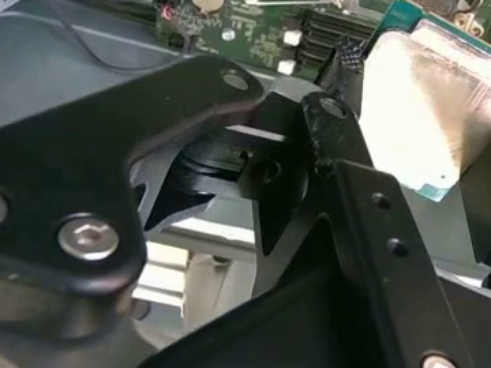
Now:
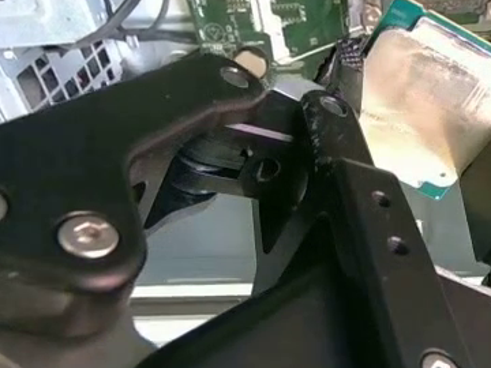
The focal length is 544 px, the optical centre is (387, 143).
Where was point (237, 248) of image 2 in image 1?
hidden
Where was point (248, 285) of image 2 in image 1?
hidden
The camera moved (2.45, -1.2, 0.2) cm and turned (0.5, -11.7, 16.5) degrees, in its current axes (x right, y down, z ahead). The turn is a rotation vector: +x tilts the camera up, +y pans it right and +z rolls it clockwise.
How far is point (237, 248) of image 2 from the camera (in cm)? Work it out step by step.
Match in image 1: hidden, so can't triangulate
Estimated depth ≈ 25.6 cm
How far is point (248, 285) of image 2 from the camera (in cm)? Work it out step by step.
Match in image 1: hidden, so can't triangulate
Estimated depth ≈ 23.3 cm
